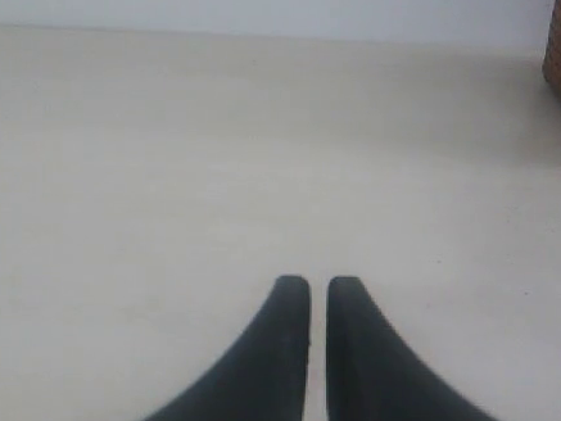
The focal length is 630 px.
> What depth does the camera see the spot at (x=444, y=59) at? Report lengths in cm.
64.4
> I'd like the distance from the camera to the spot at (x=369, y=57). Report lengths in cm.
65.0
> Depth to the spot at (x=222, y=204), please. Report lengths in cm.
44.8
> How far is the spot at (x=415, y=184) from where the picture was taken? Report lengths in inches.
18.3
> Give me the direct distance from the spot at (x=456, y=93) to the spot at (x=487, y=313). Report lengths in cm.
28.3
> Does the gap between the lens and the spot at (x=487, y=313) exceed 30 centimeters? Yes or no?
Yes
